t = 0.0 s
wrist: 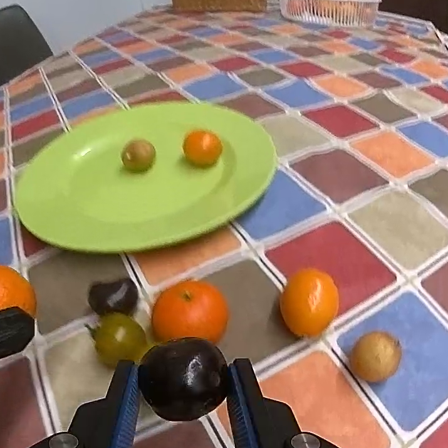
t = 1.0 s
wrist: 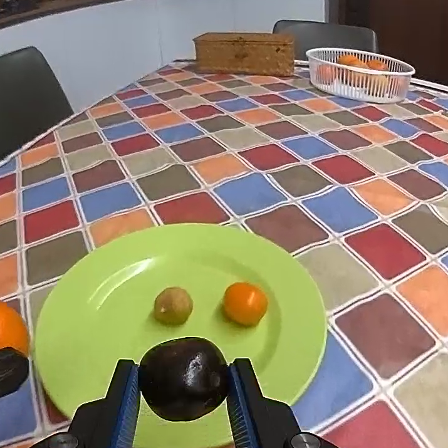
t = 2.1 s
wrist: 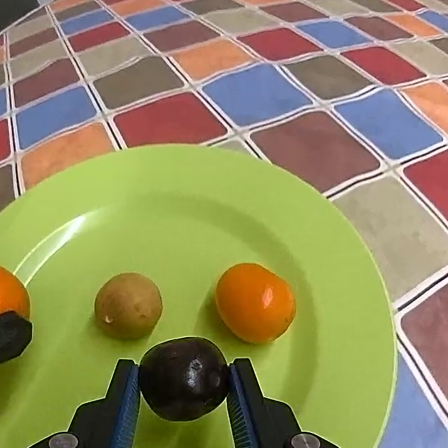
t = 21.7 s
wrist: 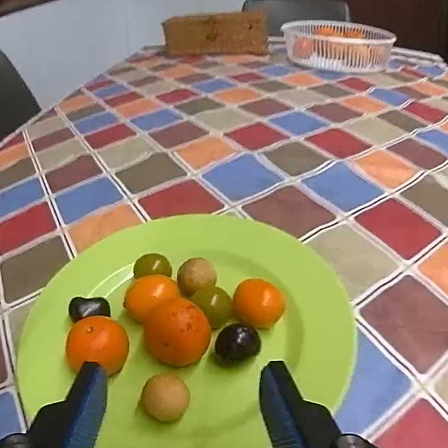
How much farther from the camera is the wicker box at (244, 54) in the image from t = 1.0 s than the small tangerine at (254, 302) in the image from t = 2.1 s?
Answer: 0.718 metres
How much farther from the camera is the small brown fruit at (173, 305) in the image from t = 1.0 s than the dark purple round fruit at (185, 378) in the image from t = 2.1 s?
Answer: 0.175 metres
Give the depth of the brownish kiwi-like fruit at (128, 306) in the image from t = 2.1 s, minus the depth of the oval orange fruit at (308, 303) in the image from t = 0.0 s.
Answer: -0.034 metres
